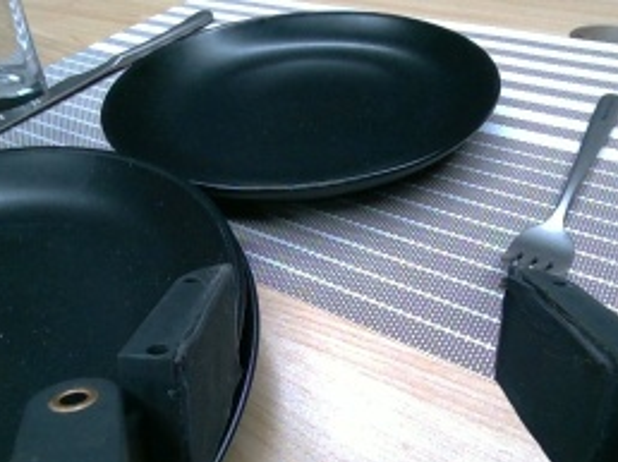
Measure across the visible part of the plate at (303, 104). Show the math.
Actual span ≈ 19.8 cm
Edges: (101, 114), (496, 96)
Apparent span = √((496 - 101)² + (114 - 96)²) = 395 px
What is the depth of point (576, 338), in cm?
7.8
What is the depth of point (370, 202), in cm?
24.3
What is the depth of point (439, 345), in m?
0.182
